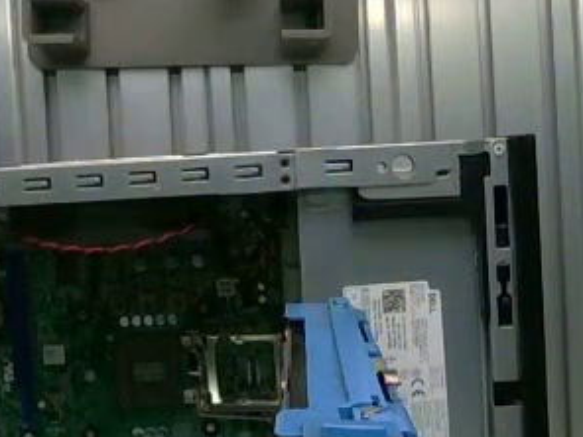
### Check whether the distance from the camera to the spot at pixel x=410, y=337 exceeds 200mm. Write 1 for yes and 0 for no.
1

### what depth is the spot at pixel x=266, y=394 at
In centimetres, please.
48.4cm

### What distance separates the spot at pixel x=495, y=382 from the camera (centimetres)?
33.6cm

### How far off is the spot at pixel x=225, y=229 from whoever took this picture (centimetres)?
47.9cm

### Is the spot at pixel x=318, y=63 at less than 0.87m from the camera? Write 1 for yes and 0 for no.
1

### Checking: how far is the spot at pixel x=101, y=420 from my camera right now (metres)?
0.487m

